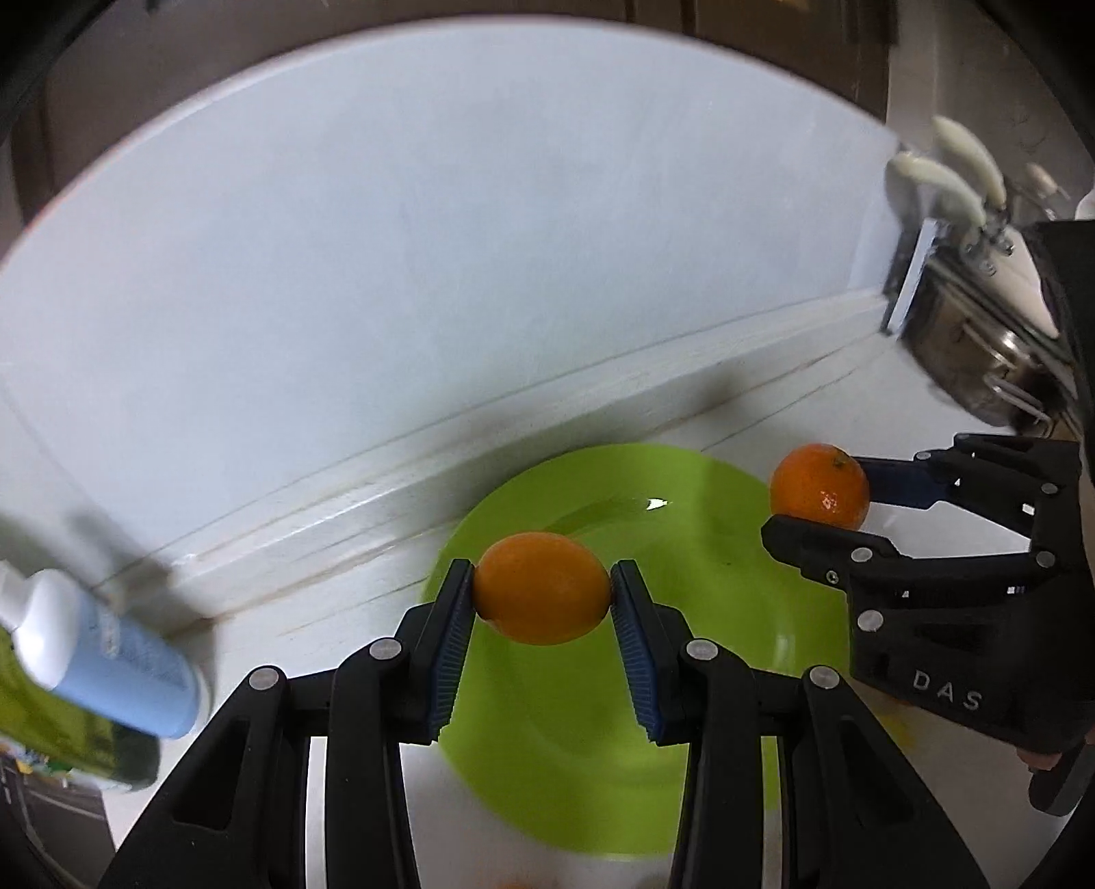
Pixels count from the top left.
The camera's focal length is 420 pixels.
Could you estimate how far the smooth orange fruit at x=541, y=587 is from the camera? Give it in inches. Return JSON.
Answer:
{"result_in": 4.0}
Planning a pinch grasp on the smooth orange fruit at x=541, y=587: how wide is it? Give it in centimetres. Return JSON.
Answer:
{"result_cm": 3.6}
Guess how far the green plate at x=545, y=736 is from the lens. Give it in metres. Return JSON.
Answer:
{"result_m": 0.158}
